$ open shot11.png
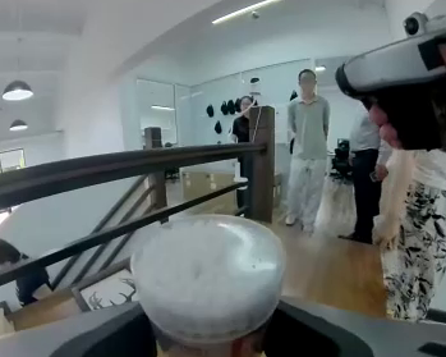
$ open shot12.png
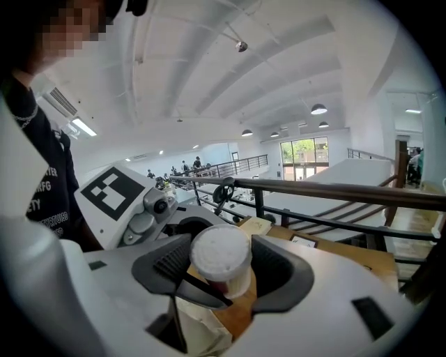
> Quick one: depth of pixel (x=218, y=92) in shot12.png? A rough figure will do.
3.1 m.
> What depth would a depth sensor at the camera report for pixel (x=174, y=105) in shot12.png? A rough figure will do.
3.2 m.
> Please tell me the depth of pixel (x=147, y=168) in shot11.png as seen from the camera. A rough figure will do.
0.6 m.
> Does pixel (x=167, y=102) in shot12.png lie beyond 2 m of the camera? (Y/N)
Y.
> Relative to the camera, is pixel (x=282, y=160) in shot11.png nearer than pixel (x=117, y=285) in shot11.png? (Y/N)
N.
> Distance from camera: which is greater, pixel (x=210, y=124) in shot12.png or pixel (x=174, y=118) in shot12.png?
Pixel (x=210, y=124) in shot12.png.
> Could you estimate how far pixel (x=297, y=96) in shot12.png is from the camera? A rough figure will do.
3.0 m.
